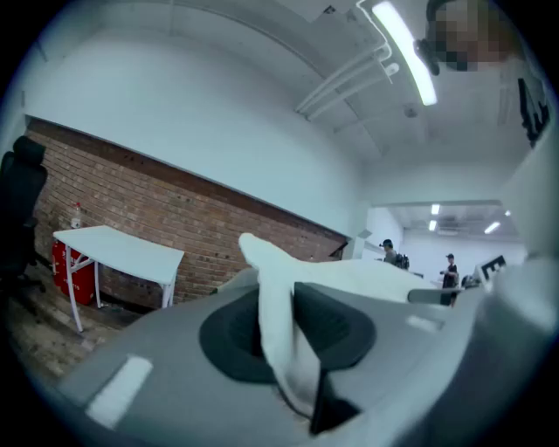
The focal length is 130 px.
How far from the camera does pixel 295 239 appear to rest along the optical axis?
1.70 meters

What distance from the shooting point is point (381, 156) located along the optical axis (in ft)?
7.07

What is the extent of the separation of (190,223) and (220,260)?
0.45 meters

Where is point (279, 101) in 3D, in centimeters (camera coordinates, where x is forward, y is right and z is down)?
(133.5, -1.5, -148.6)

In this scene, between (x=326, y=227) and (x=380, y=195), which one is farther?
(x=380, y=195)

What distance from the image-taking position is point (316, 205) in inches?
66.70

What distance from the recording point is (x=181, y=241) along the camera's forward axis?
3.282ft

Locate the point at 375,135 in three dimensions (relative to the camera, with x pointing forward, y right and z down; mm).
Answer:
(1846, 1703, -1514)

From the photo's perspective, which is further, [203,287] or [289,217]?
[289,217]

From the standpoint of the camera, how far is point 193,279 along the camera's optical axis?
1.05 meters

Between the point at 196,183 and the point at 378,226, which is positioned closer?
the point at 196,183

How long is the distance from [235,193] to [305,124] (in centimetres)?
134.5

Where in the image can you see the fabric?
(280, 341)

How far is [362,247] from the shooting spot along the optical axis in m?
2.40

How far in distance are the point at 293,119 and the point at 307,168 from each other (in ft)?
2.23

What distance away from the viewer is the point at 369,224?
2.18 metres

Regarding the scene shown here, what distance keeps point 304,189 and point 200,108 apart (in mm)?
1398

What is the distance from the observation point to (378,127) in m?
1.64
